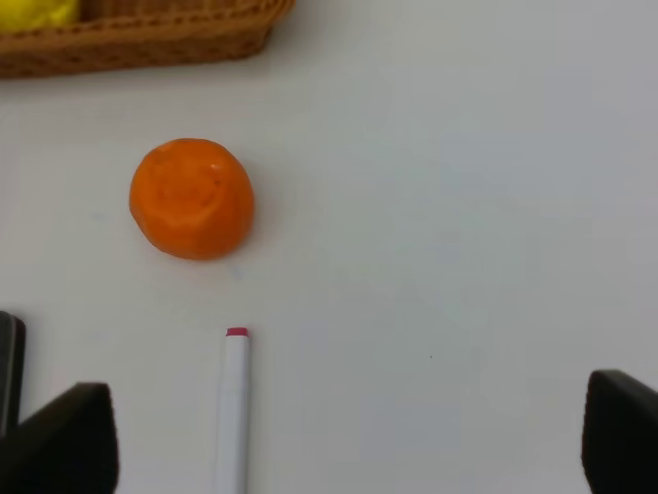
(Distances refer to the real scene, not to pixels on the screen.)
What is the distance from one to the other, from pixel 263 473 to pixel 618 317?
0.218 metres

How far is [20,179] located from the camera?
0.415 m

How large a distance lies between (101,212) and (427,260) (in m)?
0.210

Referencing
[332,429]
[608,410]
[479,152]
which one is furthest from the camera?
[479,152]

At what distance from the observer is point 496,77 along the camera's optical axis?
17.17 inches

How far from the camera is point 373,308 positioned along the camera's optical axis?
367mm

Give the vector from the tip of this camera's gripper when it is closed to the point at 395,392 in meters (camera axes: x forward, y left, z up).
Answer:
(0.226, -0.034, -0.048)

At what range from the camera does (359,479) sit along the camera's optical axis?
0.329 m

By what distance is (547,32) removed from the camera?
0.452 meters

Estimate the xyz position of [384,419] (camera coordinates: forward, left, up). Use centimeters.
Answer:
(34.1, -3.1, -9.2)

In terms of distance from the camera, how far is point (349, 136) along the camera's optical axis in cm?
42.0

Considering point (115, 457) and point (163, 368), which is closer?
point (115, 457)

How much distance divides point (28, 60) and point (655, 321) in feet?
1.394

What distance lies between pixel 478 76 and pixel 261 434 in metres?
0.281

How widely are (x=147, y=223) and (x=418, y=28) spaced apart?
0.823 feet

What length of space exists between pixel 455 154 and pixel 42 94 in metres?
0.293

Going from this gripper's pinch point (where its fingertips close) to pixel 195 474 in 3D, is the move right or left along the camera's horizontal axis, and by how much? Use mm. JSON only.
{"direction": "left", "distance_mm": 75}

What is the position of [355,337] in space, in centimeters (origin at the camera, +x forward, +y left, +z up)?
(36.0, -1.7, -4.9)

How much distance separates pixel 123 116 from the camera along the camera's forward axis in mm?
433

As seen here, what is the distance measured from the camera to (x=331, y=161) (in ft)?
1.351

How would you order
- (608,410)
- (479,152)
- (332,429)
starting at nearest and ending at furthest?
1. (608,410)
2. (332,429)
3. (479,152)

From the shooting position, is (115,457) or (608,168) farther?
(608,168)

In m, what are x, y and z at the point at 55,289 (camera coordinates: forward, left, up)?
(0.381, 0.166, -0.023)

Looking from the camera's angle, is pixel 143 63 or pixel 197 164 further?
pixel 143 63

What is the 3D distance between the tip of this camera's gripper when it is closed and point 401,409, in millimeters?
232

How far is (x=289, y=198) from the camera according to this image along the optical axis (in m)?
0.401

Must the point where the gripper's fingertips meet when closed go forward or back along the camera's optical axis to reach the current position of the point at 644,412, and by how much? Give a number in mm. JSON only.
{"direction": "back", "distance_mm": 22}
